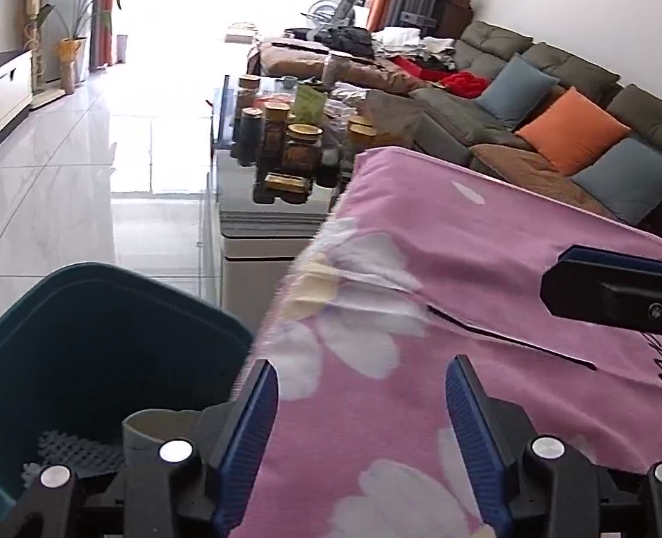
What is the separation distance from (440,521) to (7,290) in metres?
1.364

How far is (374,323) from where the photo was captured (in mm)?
214

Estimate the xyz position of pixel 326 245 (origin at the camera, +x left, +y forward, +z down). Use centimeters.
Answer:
(0.3, 27.4, -1.5)

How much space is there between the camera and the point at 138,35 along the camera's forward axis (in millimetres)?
3500

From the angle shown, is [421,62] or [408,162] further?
[421,62]

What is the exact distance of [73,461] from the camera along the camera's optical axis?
254mm

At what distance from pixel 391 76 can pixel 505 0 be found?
1.374 m

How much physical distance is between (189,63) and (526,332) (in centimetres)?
380.1

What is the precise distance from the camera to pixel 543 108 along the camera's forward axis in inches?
74.57

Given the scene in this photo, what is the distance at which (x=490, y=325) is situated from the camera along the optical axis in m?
0.232

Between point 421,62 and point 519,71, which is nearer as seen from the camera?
point 519,71

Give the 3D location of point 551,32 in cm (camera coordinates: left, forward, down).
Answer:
(-139.0, 217.0, -152.2)

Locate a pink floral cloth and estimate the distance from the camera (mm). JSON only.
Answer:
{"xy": [461, 297], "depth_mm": 245}

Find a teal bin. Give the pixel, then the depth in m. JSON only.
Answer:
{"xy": [79, 338], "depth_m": 0.262}

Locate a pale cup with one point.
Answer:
(155, 425)

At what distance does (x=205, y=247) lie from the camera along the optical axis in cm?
141.3

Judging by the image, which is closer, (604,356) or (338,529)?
(338,529)

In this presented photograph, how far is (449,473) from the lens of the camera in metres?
0.152

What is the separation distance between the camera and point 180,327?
0.281m

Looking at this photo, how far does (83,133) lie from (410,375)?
233.7 centimetres
